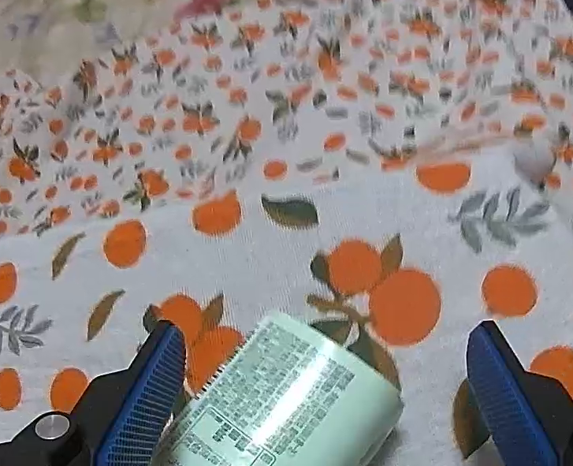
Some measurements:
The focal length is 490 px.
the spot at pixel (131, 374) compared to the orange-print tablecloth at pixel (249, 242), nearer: the spot at pixel (131, 374)
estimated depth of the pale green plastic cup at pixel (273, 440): 4.0 inches
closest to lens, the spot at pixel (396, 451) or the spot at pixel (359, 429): the spot at pixel (359, 429)
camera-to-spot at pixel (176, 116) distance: 23.7 inches
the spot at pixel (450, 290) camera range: 6.1 inches
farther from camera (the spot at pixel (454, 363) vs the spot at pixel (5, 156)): the spot at pixel (5, 156)
